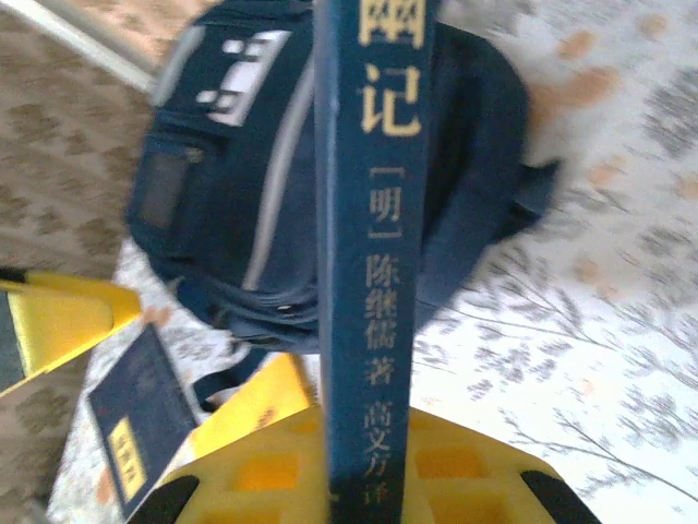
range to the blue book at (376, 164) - 4.5 cm
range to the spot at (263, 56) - 40.1 cm
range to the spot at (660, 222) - 23.6 cm
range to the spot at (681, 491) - 19.9 cm
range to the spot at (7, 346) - 16.7 cm
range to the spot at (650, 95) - 26.0 cm
